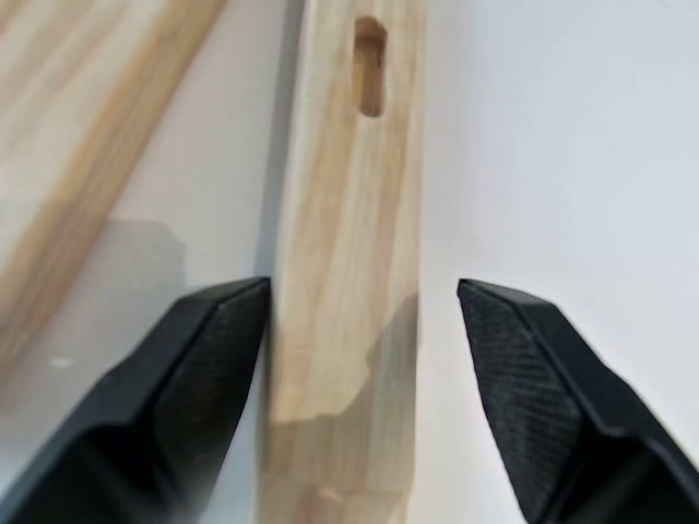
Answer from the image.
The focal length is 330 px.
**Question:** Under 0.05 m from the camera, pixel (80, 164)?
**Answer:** nope

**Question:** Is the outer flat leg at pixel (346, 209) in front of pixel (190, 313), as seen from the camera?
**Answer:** nope

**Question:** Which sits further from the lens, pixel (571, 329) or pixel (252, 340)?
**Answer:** pixel (252, 340)

